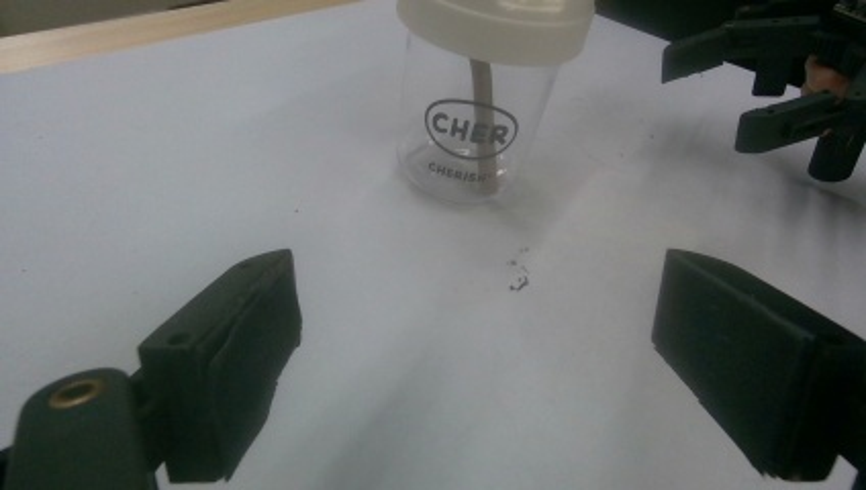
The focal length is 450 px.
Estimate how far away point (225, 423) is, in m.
0.07
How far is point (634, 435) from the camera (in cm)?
16.7
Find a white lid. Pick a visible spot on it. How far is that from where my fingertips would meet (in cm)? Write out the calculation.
Where the fingertips would meet: at (471, 274), depth ≈ 11.4 cm
White lid: at (523, 33), depth ≈ 16.2 cm
Forward = object depth − fingertip depth = 16.2 − 11.4 = 4.8 cm
Right of the fingertips ≈ 2.4 cm
Down from the fingertips ≈ -8.5 cm
Total distance = √(forward² + right² + down²) = √(4.8² + 2.4² + (-8.5)²) = 10.1 cm
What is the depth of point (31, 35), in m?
0.33
